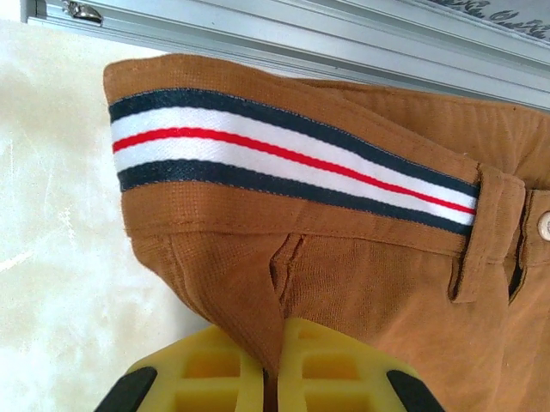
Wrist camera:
Of the spot at column 299, row 272 and the spot at column 510, row 208, the more distant from the viewpoint is the spot at column 510, row 208.
The striped waistband at column 284, row 154 is at a depth of 10.4 cm.
The camera depth at the spot at column 278, row 148 is 10.2 cm.
In this image, the depth of the spot at column 357, row 72 is roughly 16.0 cm.
Relative to the camera, the spot at column 287, row 84 sits at a depth of 10.2 cm.
The spot at column 70, row 305 and the spot at column 287, row 84 are 10.7 cm apart.
The actual distance between the spot at column 180, row 214 and the striped waistband at column 284, row 154 is close to 3.8 cm.
